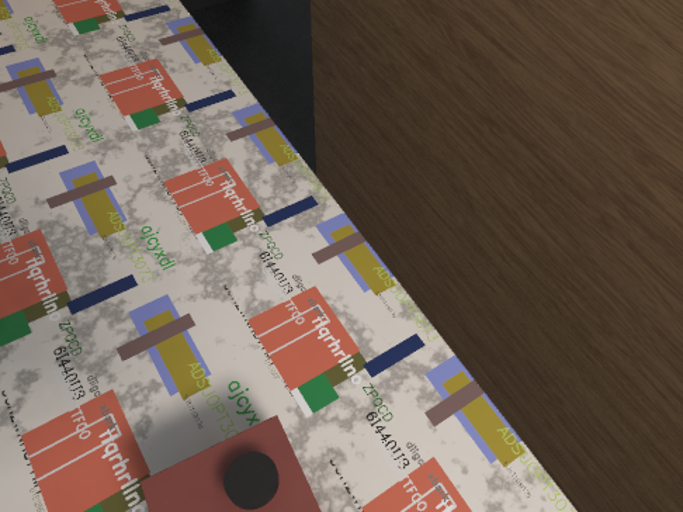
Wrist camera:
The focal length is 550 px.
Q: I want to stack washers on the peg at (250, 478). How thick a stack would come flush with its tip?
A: 1.3 cm
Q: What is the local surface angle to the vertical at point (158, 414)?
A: 90°
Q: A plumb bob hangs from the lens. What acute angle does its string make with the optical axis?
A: 34°
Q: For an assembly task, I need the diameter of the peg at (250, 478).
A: 3.6 cm
